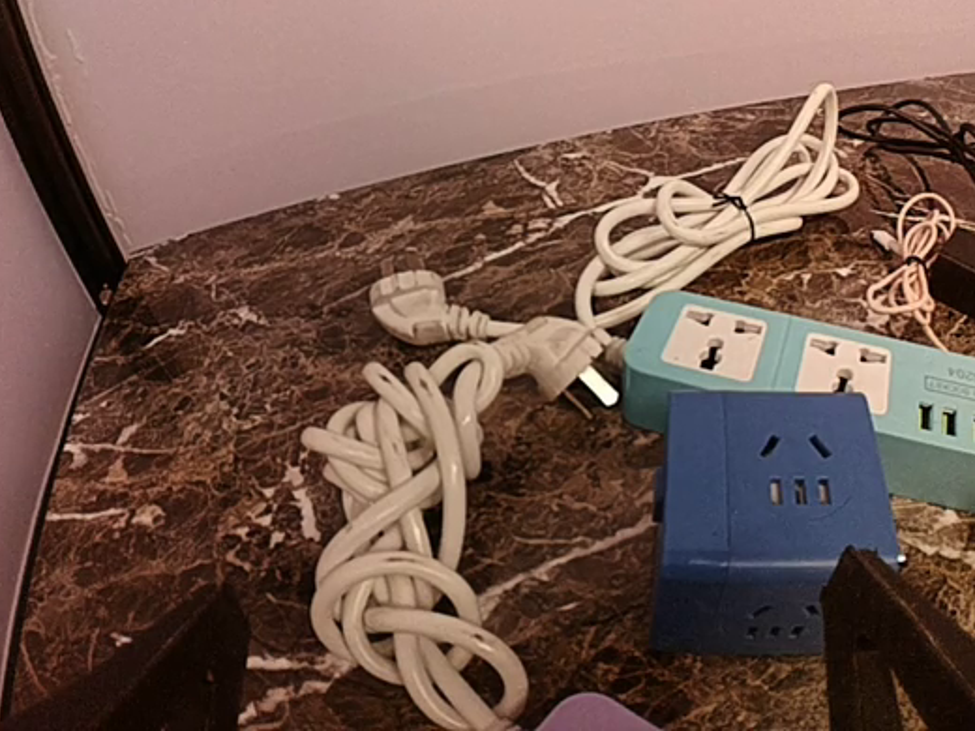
With the camera's leftward direction counted as positive, is the sideways correction the gripper needs to line up with the blue cube socket negative or positive?
negative
Interpolating halfway from the white plug toward the knotted white coil, is the new point to the right or left of where you started?
left
If the teal power strip is going to bump into the knotted white coil by moving sideways, it has to move which way in the picture, right or left?
left
If the image were mistakenly rotated a full 360 degrees, which side of centre would the teal power strip land on, right or left?
right
After turning the printed photo 360 degrees, which side of the white plug is the blue cube socket on, right or left?
right
Taking image rows numbered from the top, is the row of the white plug minus the row of the blue cube socket negative or positive?
negative
